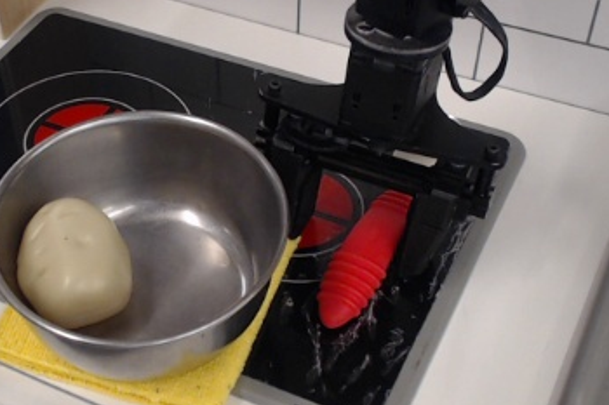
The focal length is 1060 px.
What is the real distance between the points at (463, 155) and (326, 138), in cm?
6.1
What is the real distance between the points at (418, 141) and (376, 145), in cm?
1.7
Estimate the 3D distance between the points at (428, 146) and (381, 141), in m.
0.018
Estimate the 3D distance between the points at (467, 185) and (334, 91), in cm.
6.6
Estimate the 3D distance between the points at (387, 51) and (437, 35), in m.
0.023
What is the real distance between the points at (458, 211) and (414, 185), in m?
0.020
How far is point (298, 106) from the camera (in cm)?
42.9
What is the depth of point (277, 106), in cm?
44.0
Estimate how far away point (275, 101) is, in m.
0.434
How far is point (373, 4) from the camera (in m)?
0.384
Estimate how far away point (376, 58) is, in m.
0.385
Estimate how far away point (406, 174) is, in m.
0.429
